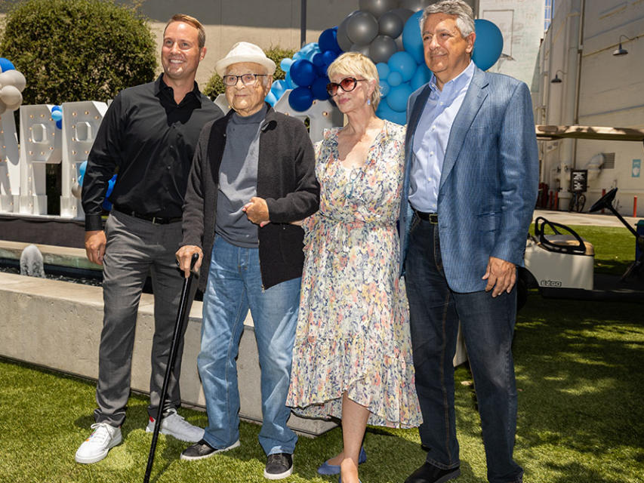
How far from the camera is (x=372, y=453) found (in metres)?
3.60

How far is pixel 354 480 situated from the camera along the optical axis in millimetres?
3000

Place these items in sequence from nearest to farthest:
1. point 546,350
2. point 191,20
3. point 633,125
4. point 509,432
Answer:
point 509,432 → point 191,20 → point 546,350 → point 633,125

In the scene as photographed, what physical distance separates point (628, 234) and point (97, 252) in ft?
53.5

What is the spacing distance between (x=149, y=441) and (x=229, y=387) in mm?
706

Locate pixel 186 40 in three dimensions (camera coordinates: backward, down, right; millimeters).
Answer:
(-3389, -1080, -730)

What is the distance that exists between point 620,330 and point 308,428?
439 centimetres

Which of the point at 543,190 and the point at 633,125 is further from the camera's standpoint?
the point at 543,190

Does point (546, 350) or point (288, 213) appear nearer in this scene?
point (288, 213)

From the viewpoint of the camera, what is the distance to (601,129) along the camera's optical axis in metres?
6.76

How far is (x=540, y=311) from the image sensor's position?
25.0 feet

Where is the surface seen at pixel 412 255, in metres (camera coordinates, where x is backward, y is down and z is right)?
(-3.00, 0.07, 0.43)

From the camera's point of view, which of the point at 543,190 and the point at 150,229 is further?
the point at 543,190

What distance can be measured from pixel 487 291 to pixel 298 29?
27902 mm

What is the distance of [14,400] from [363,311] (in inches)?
107

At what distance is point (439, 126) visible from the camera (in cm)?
287

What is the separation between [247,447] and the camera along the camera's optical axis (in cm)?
359

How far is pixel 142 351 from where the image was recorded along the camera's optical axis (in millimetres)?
4353

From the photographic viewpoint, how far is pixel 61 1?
19.3 m

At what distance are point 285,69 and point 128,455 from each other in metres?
9.62

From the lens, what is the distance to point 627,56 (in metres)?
28.2

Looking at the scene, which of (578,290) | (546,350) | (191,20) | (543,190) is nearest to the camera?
(191,20)

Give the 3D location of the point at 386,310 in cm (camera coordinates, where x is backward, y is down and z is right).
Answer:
(-292, 32, 29)
